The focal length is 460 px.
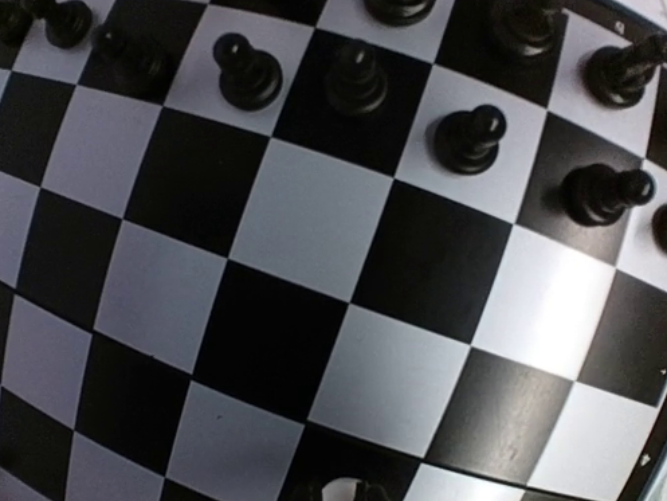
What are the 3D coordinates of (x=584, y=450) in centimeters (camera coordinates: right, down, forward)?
(6.9, 5.4, 10.4)

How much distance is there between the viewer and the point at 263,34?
11.0cm

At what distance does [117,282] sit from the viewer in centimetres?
11.2

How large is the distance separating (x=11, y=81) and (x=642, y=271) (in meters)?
0.20

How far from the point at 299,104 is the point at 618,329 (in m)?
0.10

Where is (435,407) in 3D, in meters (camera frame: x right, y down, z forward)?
(0.025, 0.039, 0.107)

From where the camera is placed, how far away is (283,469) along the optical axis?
109 millimetres

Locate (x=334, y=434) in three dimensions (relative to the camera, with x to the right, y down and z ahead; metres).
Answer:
(0.000, 0.046, 0.108)

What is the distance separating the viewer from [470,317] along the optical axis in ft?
0.35

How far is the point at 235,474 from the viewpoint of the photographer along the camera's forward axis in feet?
0.36

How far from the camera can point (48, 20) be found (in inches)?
4.08

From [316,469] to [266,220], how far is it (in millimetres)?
64

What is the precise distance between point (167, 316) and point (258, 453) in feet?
0.14

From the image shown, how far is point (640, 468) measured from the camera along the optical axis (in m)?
0.10

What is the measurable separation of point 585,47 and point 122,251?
13.6 centimetres

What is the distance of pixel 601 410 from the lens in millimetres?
104

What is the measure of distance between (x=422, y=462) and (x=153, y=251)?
8.7 centimetres

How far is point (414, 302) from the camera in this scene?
10.7 cm
